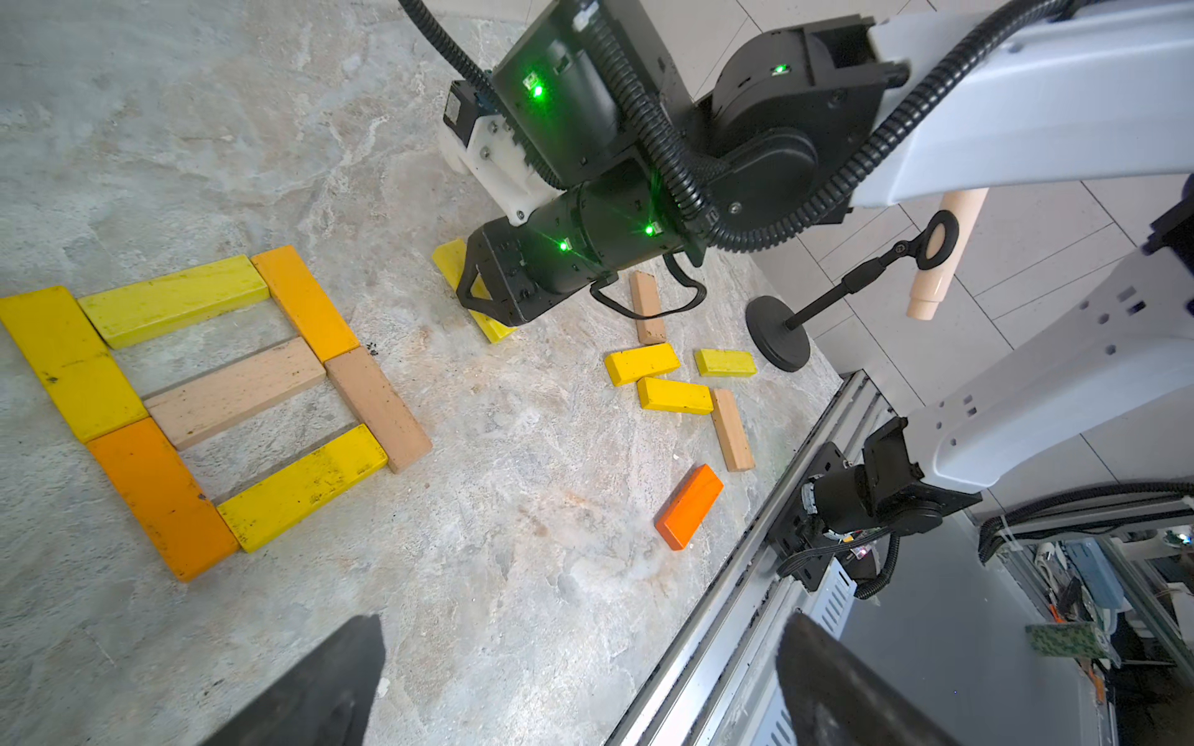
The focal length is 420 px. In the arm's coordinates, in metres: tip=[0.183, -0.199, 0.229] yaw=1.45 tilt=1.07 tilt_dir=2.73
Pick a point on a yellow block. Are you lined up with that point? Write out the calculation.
Yellow block: pixel (138, 312)
Spot straight below the gripper: (422, 644)
Gap right in the picture ≈ -0.198 m
Gap up in the picture ≈ 0.163 m
Picture right, in the arm's axes = (cos(yaw), sin(yaw)) = (cos(1.45), sin(1.45)) = (0.121, 0.993)
Picture up, in the arm's axes = (-sin(yaw), cos(yaw)) = (-0.993, 0.121)
Move = gap right * picture right + gap up * picture up = -0.198 * (0.121, 0.993) + 0.163 * (-0.993, 0.121) = (-0.186, -0.177) m
Target = tip + move = (0.183, -0.199) + (-0.186, -0.177) = (-0.003, -0.376) m
Length of the move = sqrt((-0.186)^2 + (-0.177)^2) = 0.257 m
Lined up (within 0.02 m)? 0.257 >= 0.02, so no
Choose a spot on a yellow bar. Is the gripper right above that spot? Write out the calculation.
Yellow bar: pixel (288, 495)
Spot straight below the gripper: (422, 644)
Gap right in the picture ≈ -0.093 m
Gap up in the picture ≈ 0.072 m
Picture right, in the arm's axes = (cos(yaw), sin(yaw)) = (cos(1.45), sin(1.45)) = (0.121, 0.993)
Picture up, in the arm's axes = (-sin(yaw), cos(yaw)) = (-0.993, 0.121)
Move = gap right * picture right + gap up * picture up = -0.093 * (0.121, 0.993) + 0.072 * (-0.993, 0.121) = (-0.083, -0.084) m
Target = tip + move = (0.183, -0.199) + (-0.083, -0.084) = (0.100, -0.283) m
Length of the move = sqrt((-0.083)^2 + (-0.084)^2) = 0.118 m
Lined up (within 0.02 m)? 0.118 >= 0.02, so no
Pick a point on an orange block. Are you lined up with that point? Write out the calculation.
Orange block: pixel (678, 524)
Spot straight below the gripper: (422, 644)
Gap right in the picture ≈ 0.205 m
Gap up in the picture ≈ 0.087 m
Picture right, in the arm's axes = (cos(yaw), sin(yaw)) = (cos(1.45), sin(1.45)) = (0.121, 0.993)
Picture up, in the arm's axes = (-sin(yaw), cos(yaw)) = (-0.993, 0.121)
Move = gap right * picture right + gap up * picture up = 0.205 * (0.121, 0.993) + 0.087 * (-0.993, 0.121) = (-0.062, 0.214) m
Target = tip + move = (0.183, -0.199) + (-0.062, 0.214) = (0.121, 0.015) m
Length of the move = sqrt((-0.062)^2 + 0.214^2) = 0.223 m
Lined up (within 0.02 m)? 0.223 >= 0.02, so no
